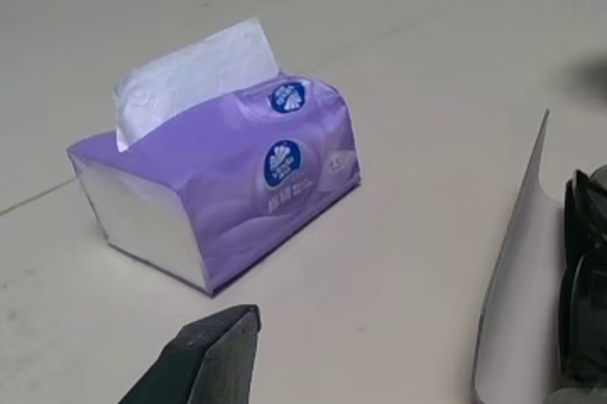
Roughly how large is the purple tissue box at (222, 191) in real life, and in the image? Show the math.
Real size ~ 14.1 cm
Edge pixels: (104, 230), (353, 150)
Size in the image = sqrt((353 - 104)**2 + (230 - 150)**2) = 262 px
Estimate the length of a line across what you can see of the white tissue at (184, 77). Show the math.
Real size ~ 2.6 cm
Edge pixels: (173, 53), (197, 103)
Size in the image = sqrt((197 - 173)**2 + (103 - 53)**2) = 55 px
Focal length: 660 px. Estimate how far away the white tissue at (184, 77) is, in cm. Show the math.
Distance from the camera = focal length * real size / size in the image = 660 * 2.6 / 55 = 31.2 cm
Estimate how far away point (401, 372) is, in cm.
27.4
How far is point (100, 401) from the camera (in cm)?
27.9
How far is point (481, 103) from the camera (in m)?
0.450
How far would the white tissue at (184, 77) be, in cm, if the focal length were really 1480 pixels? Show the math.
Distance from the camera = focal length * real size / size in the image = 1480 * 2.6 / 55 = 70.0 cm
